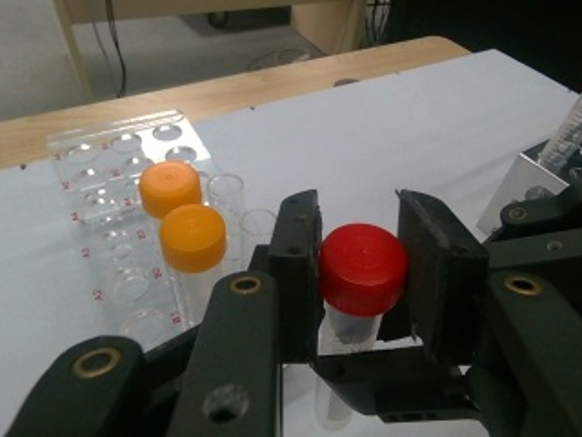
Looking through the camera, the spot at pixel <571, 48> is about ninety centimetres away.
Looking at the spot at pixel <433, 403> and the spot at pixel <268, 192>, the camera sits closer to the spot at pixel <433, 403>.
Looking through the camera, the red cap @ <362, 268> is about nine centimetres away.
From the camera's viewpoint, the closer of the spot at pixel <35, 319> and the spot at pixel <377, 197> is the spot at pixel <35, 319>.
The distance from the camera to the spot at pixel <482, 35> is one hundred twelve centimetres.
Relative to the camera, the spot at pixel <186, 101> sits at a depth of forty-four centimetres.
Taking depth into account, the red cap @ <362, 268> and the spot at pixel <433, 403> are four centimetres apart.
